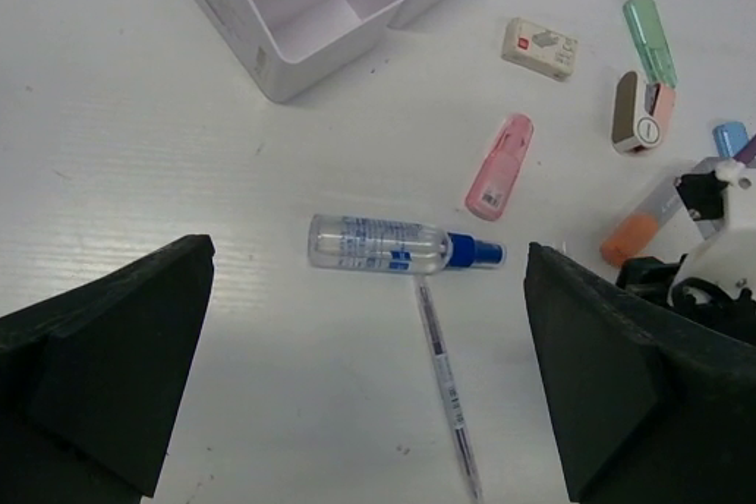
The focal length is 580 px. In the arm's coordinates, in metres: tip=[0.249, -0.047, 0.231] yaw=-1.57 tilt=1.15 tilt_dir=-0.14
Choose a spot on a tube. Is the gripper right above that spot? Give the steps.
Tube: at (388, 246)
Where the gripper would land: (274, 297)
Gap right in the image ≈ 0.067 m
Gap up in the image ≈ 0.031 m
Image right, in the arm's axes = (cos(yaw), sin(yaw)) = (cos(-1.57), sin(-1.57)) = (0.001, -1.000)
Image up, in the arm's axes = (-sin(yaw), cos(yaw)) = (1.000, 0.001)
Move = gap right · image right + gap up · image up = 0.067 · (0.001, -1.000) + 0.031 · (1.000, 0.001) = (0.031, -0.067) m
Goal = tip + move = (0.249, -0.047) + (0.031, -0.067) = (0.280, -0.114) m
Length of the move = √(0.031² + (-0.067)²) = 0.074 m
Lined up (within 0.02 m)? 0.074 ≥ 0.02, so no
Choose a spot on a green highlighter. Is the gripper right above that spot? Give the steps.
Green highlighter: at (651, 41)
Where the gripper would land: (274, 297)
Gap right in the image ≈ 0.297 m
Gap up in the image ≈ 0.215 m
Image right, in the arm's axes = (cos(yaw), sin(yaw)) = (cos(-1.57), sin(-1.57)) = (0.001, -1.000)
Image up, in the arm's axes = (-sin(yaw), cos(yaw)) = (1.000, 0.001)
Move = gap right · image right + gap up · image up = 0.297 · (0.001, -1.000) + 0.215 · (1.000, 0.001) = (0.215, -0.297) m
Goal = tip + move = (0.249, -0.047) + (0.215, -0.297) = (0.464, -0.344) m
Length of the move = √(0.215² + (-0.297)²) = 0.367 m
Lined up (within 0.02 m)? 0.367 ≥ 0.02, so no
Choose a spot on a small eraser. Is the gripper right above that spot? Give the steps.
Small eraser: at (538, 47)
Where the gripper would land: (274, 297)
Gap right in the image ≈ 0.185 m
Gap up in the image ≈ 0.189 m
Image right, in the arm's axes = (cos(yaw), sin(yaw)) = (cos(-1.57), sin(-1.57)) = (0.001, -1.000)
Image up, in the arm's axes = (-sin(yaw), cos(yaw)) = (1.000, 0.001)
Move = gap right · image right + gap up · image up = 0.185 · (0.001, -1.000) + 0.189 · (1.000, 0.001) = (0.189, -0.185) m
Goal = tip + move = (0.249, -0.047) + (0.189, -0.185) = (0.438, -0.232) m
Length of the move = √(0.189² + (-0.185)²) = 0.264 m
Lined up (within 0.02 m)? 0.264 ≥ 0.02, so no
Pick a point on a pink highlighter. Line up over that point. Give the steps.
Pink highlighter: at (501, 166)
Where the gripper would land: (274, 297)
Gap right in the image ≈ 0.154 m
Gap up in the image ≈ 0.094 m
Image right, in the arm's axes = (cos(yaw), sin(yaw)) = (cos(-1.57), sin(-1.57)) = (0.001, -1.000)
Image up, in the arm's axes = (-sin(yaw), cos(yaw)) = (1.000, 0.001)
Move = gap right · image right + gap up · image up = 0.154 · (0.001, -1.000) + 0.094 · (1.000, 0.001) = (0.094, -0.154) m
Goal = tip + move = (0.249, -0.047) + (0.094, -0.154) = (0.343, -0.201) m
Length of the move = √(0.094² + (-0.154)²) = 0.180 m
Lined up already (within 0.02 m)? 0.180 ≥ 0.02, so no
